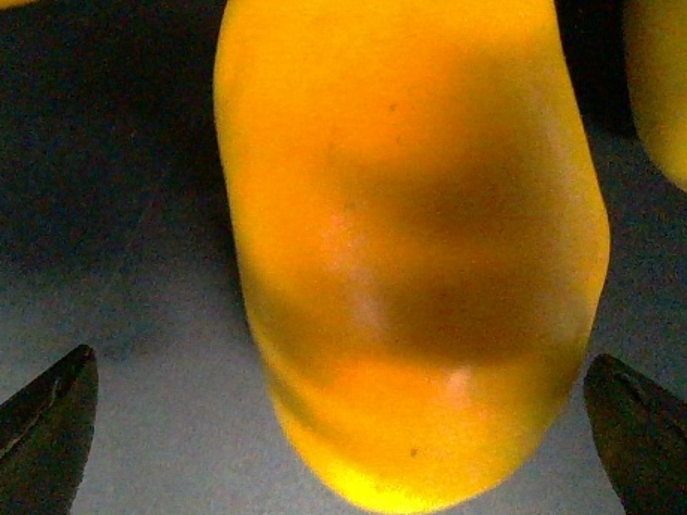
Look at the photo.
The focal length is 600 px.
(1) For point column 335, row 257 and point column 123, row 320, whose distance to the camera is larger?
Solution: point column 123, row 320
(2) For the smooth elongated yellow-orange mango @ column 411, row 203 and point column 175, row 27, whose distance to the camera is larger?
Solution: point column 175, row 27
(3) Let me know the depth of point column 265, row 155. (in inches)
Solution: 3.2
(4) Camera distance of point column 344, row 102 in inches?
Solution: 3.1
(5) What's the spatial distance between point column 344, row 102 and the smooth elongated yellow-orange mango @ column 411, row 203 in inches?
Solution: 0.6
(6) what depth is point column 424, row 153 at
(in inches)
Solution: 3.1
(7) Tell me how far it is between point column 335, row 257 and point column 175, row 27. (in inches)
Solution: 2.7
